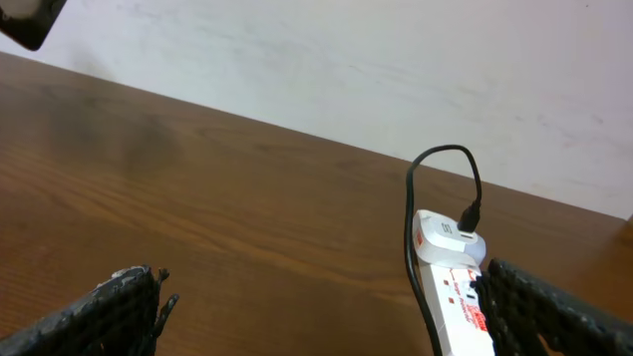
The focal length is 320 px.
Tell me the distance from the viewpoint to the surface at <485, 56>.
20.5 inches
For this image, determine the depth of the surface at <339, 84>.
22.6 inches
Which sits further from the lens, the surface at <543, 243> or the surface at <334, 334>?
the surface at <543, 243>
